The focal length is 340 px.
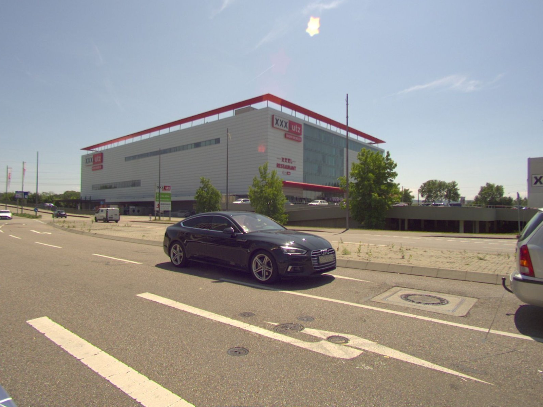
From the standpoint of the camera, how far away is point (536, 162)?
1210 inches

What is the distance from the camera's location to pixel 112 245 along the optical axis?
45.2 feet

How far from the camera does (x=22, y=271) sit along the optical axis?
24.8 ft

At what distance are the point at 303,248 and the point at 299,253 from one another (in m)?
0.12

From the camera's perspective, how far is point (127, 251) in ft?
38.0

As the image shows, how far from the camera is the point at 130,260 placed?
31.4ft

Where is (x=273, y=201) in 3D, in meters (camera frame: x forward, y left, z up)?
(40.99, -0.14, 0.22)

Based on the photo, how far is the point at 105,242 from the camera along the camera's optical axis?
1522 cm

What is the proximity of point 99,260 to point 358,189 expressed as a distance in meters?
28.4

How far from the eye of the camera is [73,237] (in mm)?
18081

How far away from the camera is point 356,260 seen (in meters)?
8.52

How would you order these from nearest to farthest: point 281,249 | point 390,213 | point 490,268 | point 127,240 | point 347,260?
point 281,249 → point 490,268 → point 347,260 → point 127,240 → point 390,213

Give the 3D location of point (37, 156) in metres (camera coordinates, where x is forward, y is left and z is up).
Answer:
(56.91, 41.29, 8.10)

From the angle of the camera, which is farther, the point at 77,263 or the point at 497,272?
the point at 77,263

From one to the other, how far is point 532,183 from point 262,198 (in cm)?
2564

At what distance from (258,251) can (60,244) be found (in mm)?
11672

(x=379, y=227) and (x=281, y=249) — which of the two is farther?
(x=379, y=227)

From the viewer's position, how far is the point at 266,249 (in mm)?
6560

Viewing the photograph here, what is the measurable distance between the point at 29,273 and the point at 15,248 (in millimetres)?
6999

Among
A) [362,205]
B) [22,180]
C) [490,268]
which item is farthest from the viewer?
[22,180]

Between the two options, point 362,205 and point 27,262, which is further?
point 362,205

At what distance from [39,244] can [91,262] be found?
7519 mm

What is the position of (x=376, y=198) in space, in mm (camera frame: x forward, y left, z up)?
(31226, -9383, 452)
